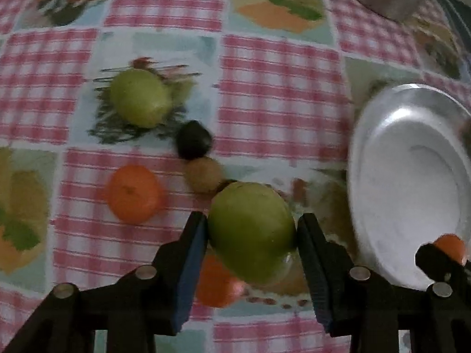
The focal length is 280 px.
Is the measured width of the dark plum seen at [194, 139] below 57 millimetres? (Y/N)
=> Y
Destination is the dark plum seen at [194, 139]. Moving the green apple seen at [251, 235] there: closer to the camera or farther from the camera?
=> farther
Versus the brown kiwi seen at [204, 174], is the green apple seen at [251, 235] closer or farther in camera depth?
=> closer
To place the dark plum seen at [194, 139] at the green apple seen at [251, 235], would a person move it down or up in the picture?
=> down
